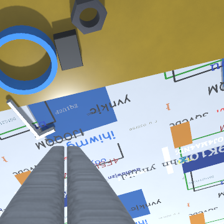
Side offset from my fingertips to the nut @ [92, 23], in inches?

1.3 in to the right

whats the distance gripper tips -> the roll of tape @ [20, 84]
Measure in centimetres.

34.5 cm

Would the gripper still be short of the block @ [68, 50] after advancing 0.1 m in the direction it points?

yes

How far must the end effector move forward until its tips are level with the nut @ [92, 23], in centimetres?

30.2 cm

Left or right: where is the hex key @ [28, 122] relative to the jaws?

left

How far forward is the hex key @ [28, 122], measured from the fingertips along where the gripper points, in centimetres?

29.9 cm

